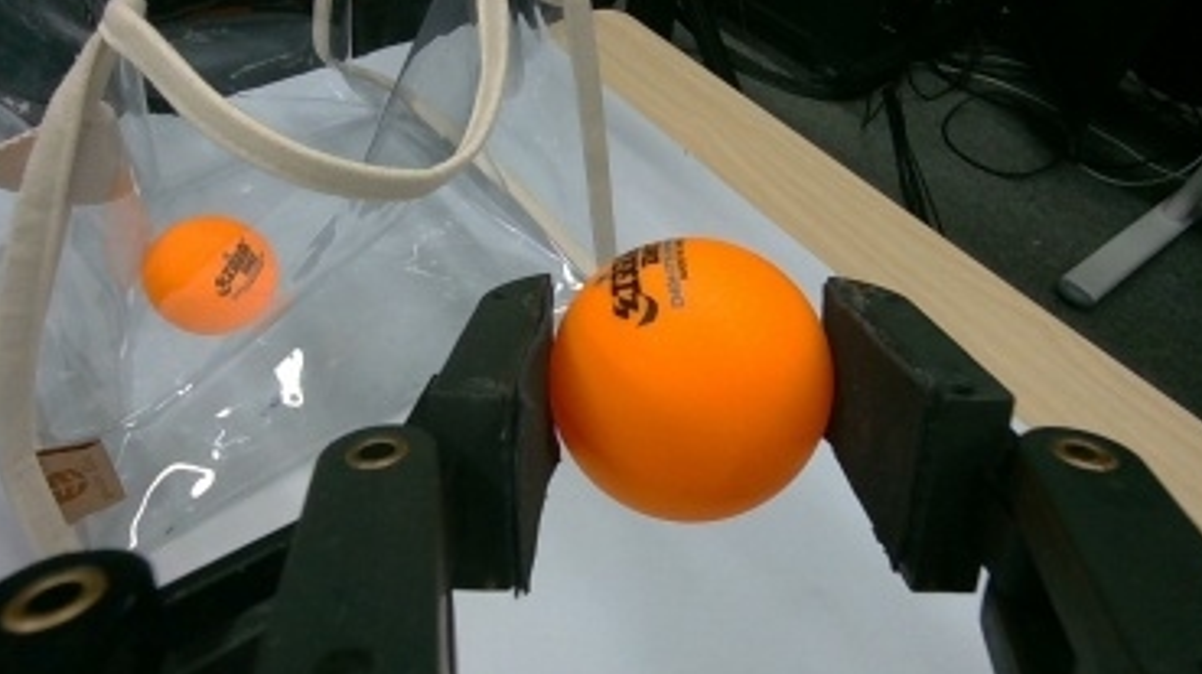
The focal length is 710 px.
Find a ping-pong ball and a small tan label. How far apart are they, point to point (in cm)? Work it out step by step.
Ping-pong ball: pixel (206, 262), depth: about 22.5 cm
Small tan label: pixel (76, 467), depth: about 23.8 cm
Gap across the image: about 8.7 cm
Depth gap = 23.8 - 22.5 = 1.3 cm
Distance = sqrt(gap across the image^2 + depth gap^2) = sqrt(8.7^2 + 1.3^2) = 8.8 cm
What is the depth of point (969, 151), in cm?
152.2
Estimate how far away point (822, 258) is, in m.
0.415
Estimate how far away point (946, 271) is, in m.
0.415
